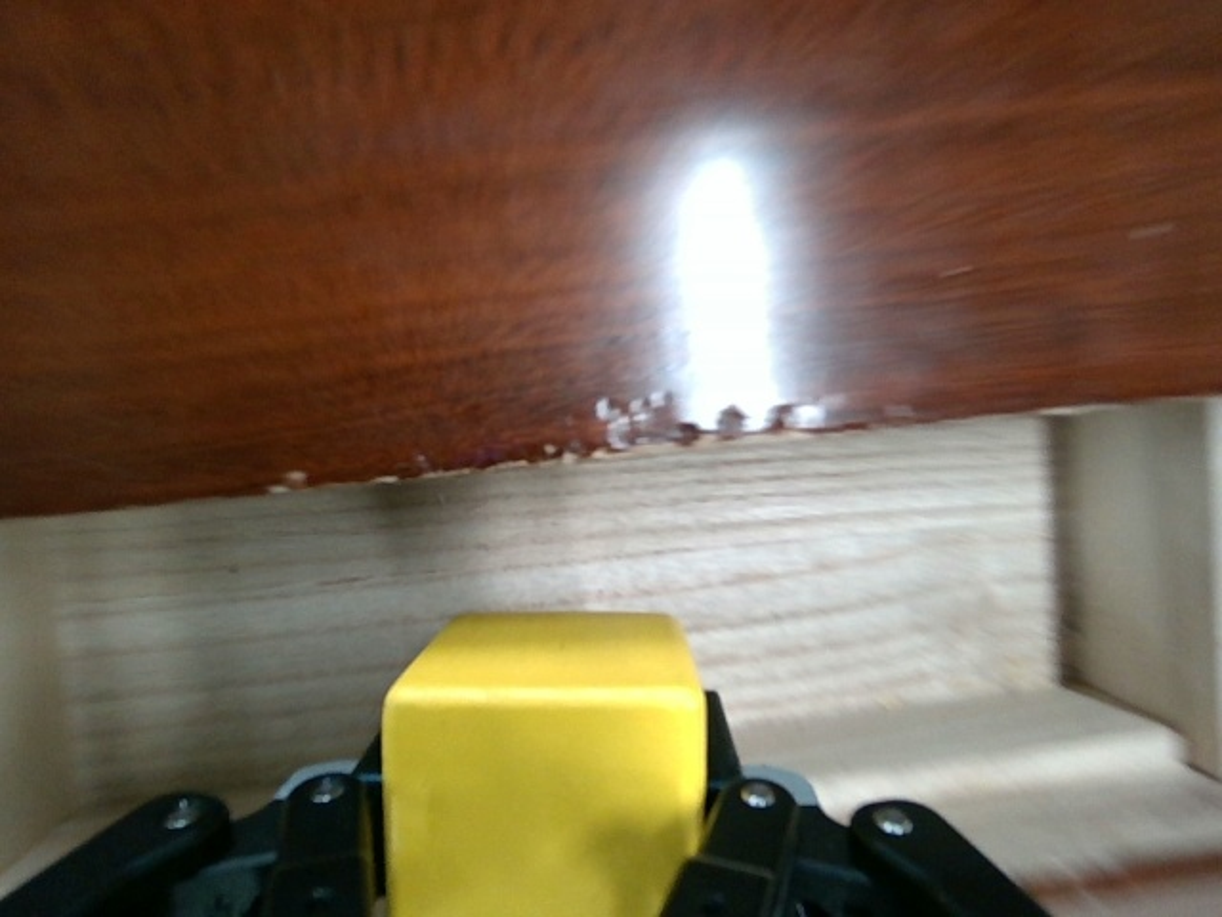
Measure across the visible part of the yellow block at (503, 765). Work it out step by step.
True span ≈ 5.0 cm
Edges: (382, 765), (703, 765)
Span in pixels = 703 − 382 = 321 px
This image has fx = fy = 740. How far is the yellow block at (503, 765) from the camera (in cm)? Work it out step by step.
Distance from the camera = focal length × true span / span in pixels = 740 × 5.0 / 321 = 11.5 cm
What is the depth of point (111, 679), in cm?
20.4
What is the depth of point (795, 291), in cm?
13.5
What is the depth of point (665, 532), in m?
0.22
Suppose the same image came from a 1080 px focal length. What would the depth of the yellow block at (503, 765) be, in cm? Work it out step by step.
Distance from the camera = focal length × true span / span in pixels = 1080 × 5.0 / 321 = 16.8 cm
